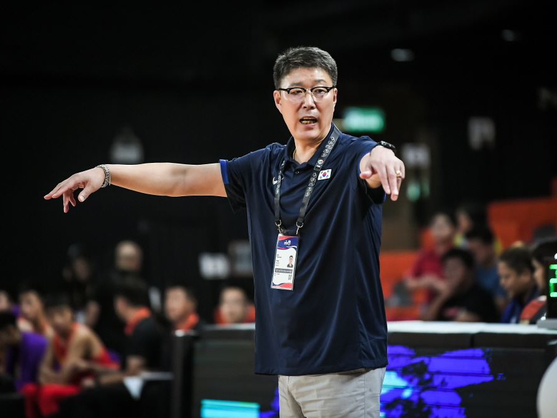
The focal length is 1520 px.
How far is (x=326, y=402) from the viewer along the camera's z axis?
13.1 feet

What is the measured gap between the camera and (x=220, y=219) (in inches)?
784

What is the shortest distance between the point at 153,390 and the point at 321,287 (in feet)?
21.5

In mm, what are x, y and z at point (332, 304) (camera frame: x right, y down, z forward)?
(143, 255, 4047)

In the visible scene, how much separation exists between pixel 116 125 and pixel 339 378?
1748 cm

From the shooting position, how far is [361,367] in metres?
3.95

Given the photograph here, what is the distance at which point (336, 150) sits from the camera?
4.30 metres

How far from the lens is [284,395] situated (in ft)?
14.0

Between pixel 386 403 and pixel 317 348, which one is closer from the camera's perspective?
pixel 317 348

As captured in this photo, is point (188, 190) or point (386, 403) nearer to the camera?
point (188, 190)

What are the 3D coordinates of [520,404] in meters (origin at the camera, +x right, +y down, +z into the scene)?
(0.86, 0.69, 5.39)

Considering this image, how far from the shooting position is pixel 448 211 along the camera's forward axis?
610 inches

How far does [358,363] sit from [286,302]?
0.28 meters

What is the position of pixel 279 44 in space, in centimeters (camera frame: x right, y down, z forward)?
(2, -223, 2067)

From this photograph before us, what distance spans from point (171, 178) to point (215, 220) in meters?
15.2

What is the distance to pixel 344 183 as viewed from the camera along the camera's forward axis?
413 centimetres

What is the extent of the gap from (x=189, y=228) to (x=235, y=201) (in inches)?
536

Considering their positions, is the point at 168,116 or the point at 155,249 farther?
the point at 168,116

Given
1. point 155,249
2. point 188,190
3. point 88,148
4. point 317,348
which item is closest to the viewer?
point 317,348

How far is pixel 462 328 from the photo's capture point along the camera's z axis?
6193 millimetres

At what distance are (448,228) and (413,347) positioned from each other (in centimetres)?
732

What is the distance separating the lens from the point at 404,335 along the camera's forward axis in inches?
242

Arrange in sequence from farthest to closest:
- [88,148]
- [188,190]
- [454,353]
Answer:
[88,148]
[454,353]
[188,190]
